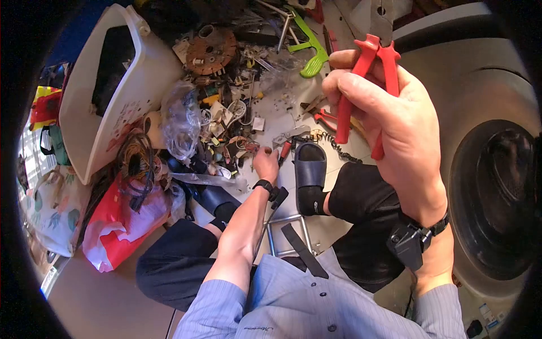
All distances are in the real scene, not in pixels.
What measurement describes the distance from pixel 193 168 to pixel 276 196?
33.0 cm

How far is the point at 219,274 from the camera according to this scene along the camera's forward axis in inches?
10.03

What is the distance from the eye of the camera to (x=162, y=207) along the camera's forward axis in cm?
50.7

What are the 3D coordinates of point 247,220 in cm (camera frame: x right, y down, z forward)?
(-7.7, 10.0, 37.0)

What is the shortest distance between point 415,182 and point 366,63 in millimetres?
105

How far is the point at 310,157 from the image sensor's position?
0.575 m

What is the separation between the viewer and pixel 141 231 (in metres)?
0.366

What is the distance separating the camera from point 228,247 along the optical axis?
1.013 feet

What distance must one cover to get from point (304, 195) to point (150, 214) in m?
0.530

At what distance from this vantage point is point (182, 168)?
1.843 ft

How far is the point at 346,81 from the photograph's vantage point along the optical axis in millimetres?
113

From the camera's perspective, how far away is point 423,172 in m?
0.101

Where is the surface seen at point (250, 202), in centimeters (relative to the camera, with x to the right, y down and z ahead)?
(-7.9, 6.7, 41.7)

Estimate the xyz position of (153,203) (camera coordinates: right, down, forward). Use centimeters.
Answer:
(-44.8, 9.7, 47.5)

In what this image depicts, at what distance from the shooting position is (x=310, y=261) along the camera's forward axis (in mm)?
374
